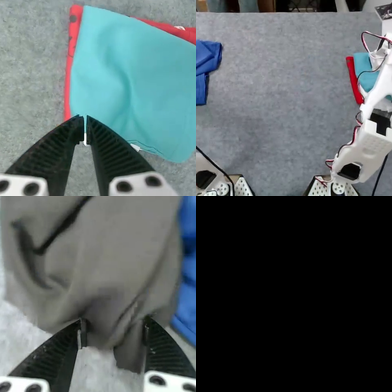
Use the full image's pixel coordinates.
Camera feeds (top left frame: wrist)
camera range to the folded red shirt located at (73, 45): 0.226 meters
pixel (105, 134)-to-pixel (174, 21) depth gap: 0.142 meters
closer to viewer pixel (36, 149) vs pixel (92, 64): pixel (36, 149)
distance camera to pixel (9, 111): 0.242 meters
